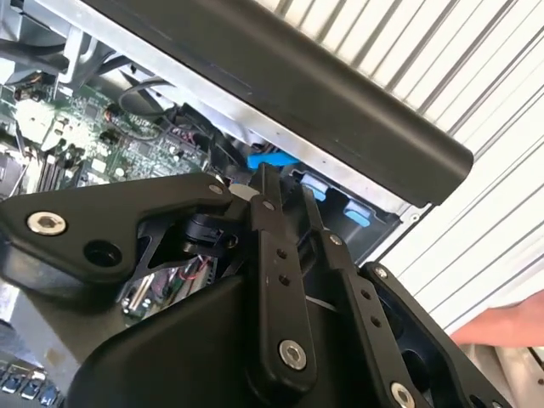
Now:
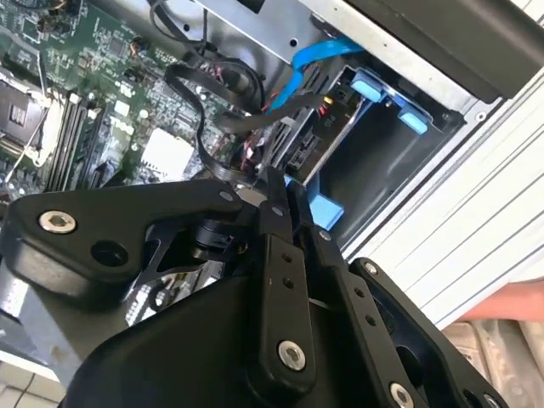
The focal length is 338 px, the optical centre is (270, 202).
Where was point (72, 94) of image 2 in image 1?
[49, 156]
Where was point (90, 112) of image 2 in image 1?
[67, 172]
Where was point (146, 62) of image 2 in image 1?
[121, 125]
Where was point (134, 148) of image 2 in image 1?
hidden
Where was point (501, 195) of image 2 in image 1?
[462, 241]
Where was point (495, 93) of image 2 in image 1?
[424, 200]
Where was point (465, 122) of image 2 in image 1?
[401, 222]
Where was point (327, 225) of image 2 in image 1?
hidden
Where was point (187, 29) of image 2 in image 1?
[159, 95]
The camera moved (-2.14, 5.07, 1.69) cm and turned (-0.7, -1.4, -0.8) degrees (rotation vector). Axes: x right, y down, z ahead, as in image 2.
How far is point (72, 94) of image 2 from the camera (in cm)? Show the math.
In image 1: (49, 156)
Lens distortion: small
Corrected for the turn = (49, 156) rotated by (0.7, 1.4, 0.8) degrees = (61, 150)
Disparity in y = 150 − 94 = 56 px
Pixels from centre = 150 − 202 = -52 px
Depth = (focal length × move down − pixels from centre × move ahead) / disparity = (338 × 5.07 − (-52) × 1.69) / 56 = (1713.66 − (-87.88)) / 56 = 1801.54 / 56 = 32.2 cm
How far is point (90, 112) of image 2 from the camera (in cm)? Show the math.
In image 1: (67, 172)
Lens distortion: small
Corrected for the turn = (67, 172) rotated by (0.7, 1.4, 0.8) degrees = (78, 166)
Disparity in y = 166 − 112 = 54 px
Pixels from centre = 166 − 202 = -36 px
Depth = (focal length × move down − pixels from centre × move ahead) / disparity = (338 × 5.07 − (-36) × 1.69) / 54 = (1713.66 − (-60.84)) / 54 = 1774.5 / 54 = 32.9 cm
